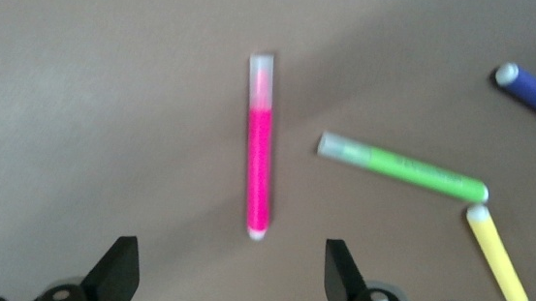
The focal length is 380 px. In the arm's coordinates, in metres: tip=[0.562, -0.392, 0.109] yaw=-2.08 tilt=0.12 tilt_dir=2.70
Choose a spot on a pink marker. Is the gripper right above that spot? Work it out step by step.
Pink marker: at (260, 158)
Where the gripper would land: (239, 177)
Offset right in the image ≈ 0.015 m
Offset up in the image ≈ 0.018 m
Image right, in the arm's axes = (cos(yaw), sin(yaw)) = (cos(-2.08), sin(-2.08)) = (-0.487, -0.873)
Image up, in the arm's axes = (-sin(yaw), cos(yaw)) = (0.873, -0.487)
Move = offset right × image right + offset up × image up = 0.015 × (-0.487, -0.873) + 0.018 × (0.873, -0.487) = (0.008, -0.022) m
Target = tip + move = (0.562, -0.392) + (0.008, -0.022) = (0.570, -0.414) m
Length of the move = √(0.008² + (-0.022)²) = 0.023 m
Lined up (within 0.02 m)? 0.023 ≥ 0.02, so no
